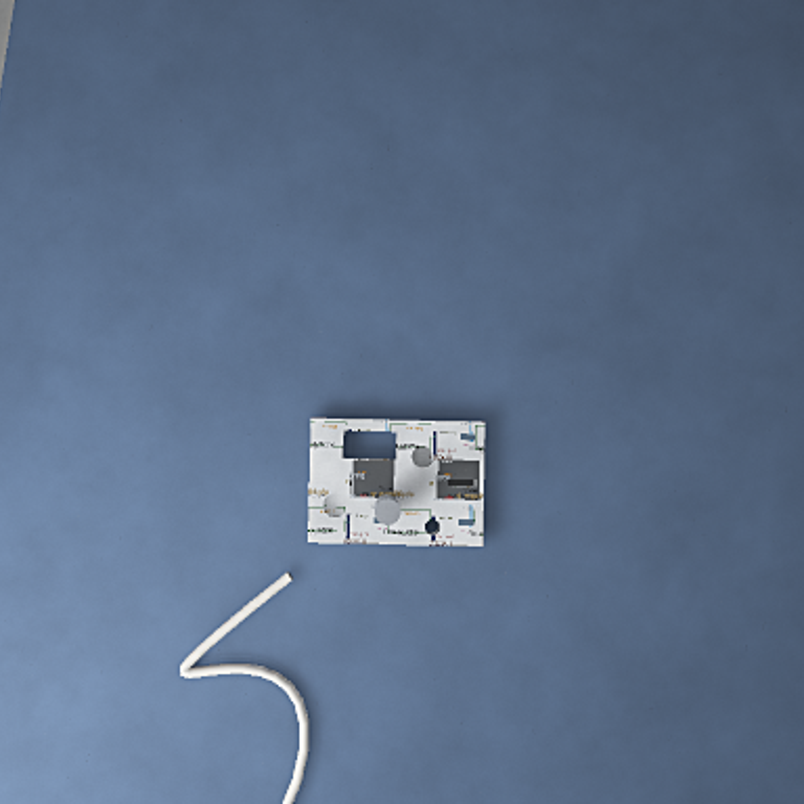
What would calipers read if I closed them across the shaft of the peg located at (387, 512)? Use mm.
17
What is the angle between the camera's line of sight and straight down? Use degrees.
4
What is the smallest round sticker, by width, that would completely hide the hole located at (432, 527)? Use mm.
11
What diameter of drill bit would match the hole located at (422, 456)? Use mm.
15
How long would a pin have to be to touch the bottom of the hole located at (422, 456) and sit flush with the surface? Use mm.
9
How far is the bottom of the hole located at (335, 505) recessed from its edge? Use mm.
5
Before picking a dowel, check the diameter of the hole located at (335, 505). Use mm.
17
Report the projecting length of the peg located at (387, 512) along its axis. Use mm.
32
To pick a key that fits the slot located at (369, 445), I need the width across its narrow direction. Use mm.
20
